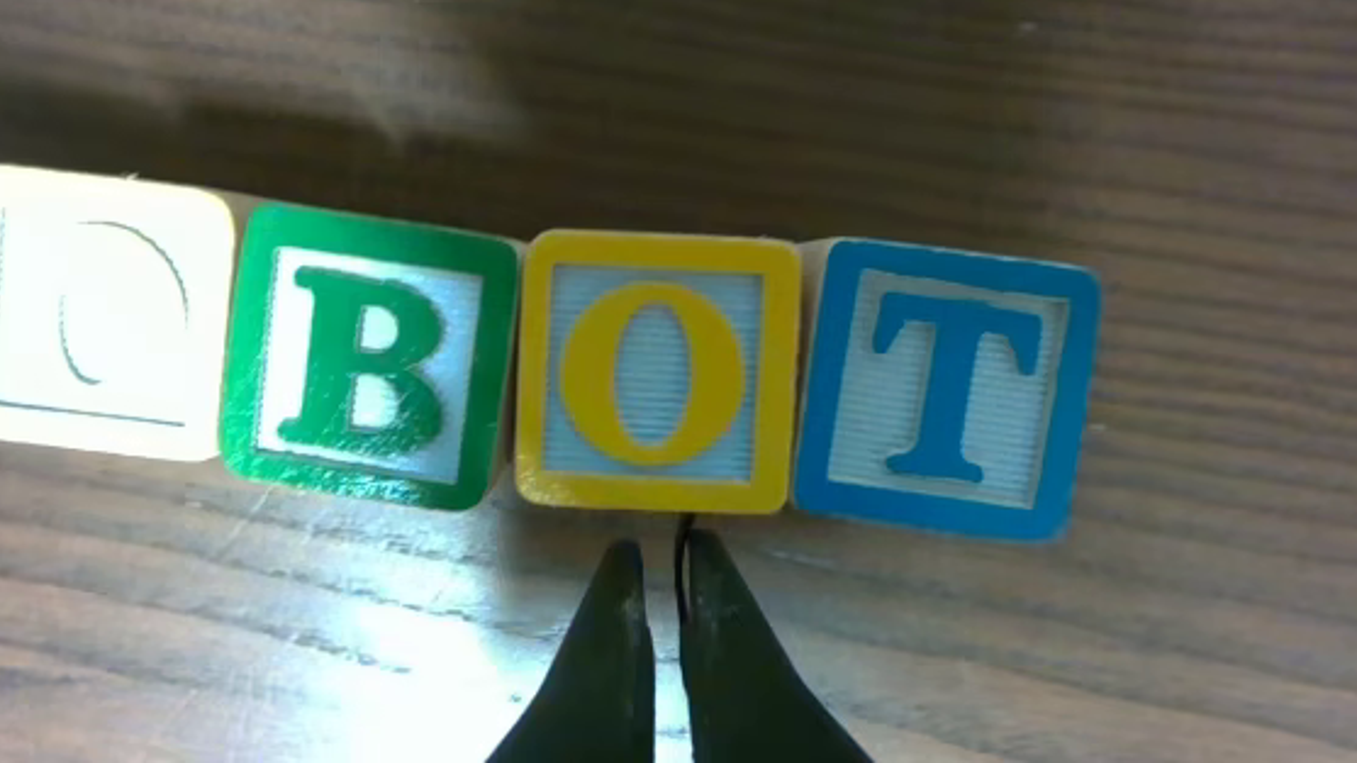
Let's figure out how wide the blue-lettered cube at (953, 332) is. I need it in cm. The span of the blue-lettered cube at (953, 332) from edge to edge is 3.0 cm.
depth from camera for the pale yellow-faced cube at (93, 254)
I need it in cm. Along the camera's viewing axis, the pale yellow-faced cube at (93, 254) is 8.4 cm out.
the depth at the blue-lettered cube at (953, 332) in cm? From where the picture was taken, the blue-lettered cube at (953, 332) is about 8.4 cm away.
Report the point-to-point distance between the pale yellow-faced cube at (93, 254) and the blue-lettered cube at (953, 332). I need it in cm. The pale yellow-faced cube at (93, 254) and the blue-lettered cube at (953, 332) are 9.2 cm apart.
